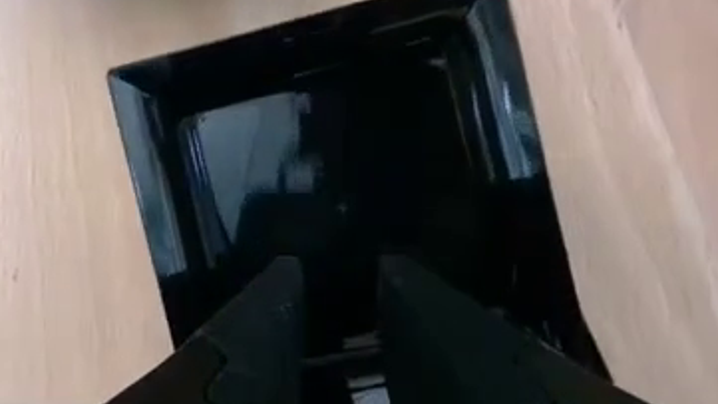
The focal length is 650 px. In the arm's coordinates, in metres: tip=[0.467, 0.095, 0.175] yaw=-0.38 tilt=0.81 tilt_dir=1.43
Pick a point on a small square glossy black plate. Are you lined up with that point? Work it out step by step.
Small square glossy black plate: pixel (331, 140)
Going straight down, the gripper lands at: (349, 323)
Error right in the image ≈ 0.001 m
Error up in the image ≈ 0.033 m
Image right, in the arm's axes = (cos(yaw), sin(yaw)) = (cos(-0.38), sin(-0.38)) = (0.929, -0.371)
Image up, in the arm's axes = (-sin(yaw), cos(yaw)) = (0.371, 0.929)
Move = error right · image right + error up · image up = 0.001 · (0.929, -0.371) + 0.033 · (0.371, 0.929) = (0.013, 0.030) m
Target = tip + move = (0.467, 0.095) + (0.013, 0.030) = (0.480, 0.125) m
Distance to move = √(0.013² + 0.030²) = 0.033 m
Lined up (within 0.02 m)? 0.033 ≥ 0.02, so no
